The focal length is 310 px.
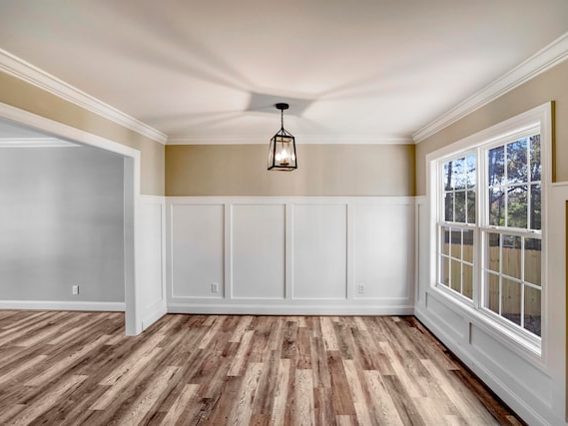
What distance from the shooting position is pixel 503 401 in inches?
92.1

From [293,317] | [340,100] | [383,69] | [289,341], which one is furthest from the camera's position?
[293,317]

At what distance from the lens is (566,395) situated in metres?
1.80

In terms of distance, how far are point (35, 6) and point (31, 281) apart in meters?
4.35

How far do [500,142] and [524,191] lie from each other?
494 millimetres

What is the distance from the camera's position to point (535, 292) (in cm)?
218

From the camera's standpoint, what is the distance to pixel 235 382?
8.80ft

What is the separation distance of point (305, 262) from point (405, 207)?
1638 millimetres

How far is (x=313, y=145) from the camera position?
4.38 meters

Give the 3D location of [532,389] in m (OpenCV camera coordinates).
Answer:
(1.73, 1.23, 2.08)

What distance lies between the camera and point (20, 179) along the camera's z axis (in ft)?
15.0

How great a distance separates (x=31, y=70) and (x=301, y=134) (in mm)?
2861

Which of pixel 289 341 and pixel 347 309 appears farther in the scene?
pixel 347 309

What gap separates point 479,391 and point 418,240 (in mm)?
2073

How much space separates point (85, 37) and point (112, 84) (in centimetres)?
78

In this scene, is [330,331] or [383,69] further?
[330,331]

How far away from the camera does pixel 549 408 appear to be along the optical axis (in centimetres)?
193

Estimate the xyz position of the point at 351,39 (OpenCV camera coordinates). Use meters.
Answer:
(0.41, -1.05, 1.83)

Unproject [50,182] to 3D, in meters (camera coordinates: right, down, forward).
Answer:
(-3.39, -0.45, 4.55)

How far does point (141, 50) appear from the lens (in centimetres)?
201

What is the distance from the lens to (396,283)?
4.33 meters

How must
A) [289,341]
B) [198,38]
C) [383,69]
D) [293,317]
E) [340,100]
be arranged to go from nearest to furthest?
[198,38] → [383,69] → [340,100] → [289,341] → [293,317]

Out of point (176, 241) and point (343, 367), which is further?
point (176, 241)
